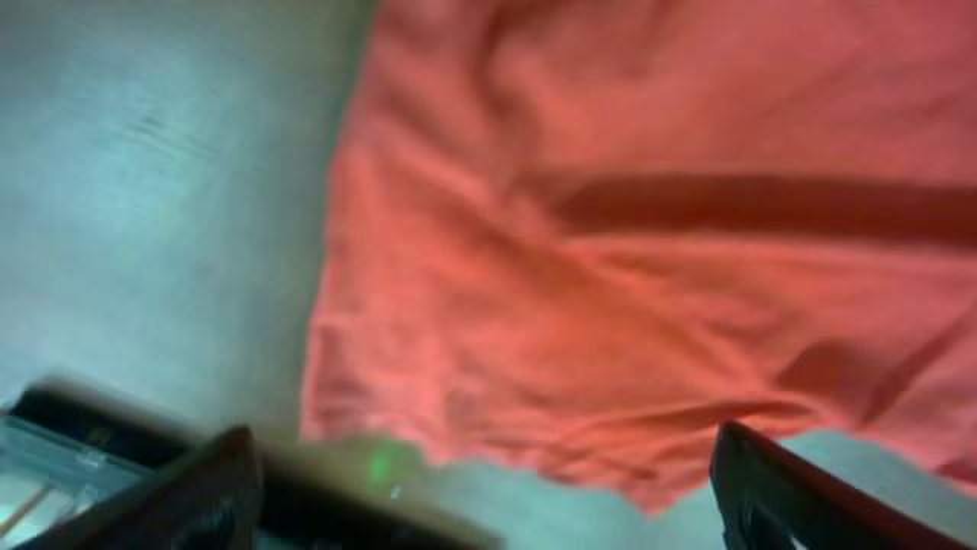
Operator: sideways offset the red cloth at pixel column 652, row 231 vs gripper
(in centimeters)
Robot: Approximately 5.6 cm right.
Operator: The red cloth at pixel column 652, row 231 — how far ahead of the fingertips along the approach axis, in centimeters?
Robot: About 8.8 cm.
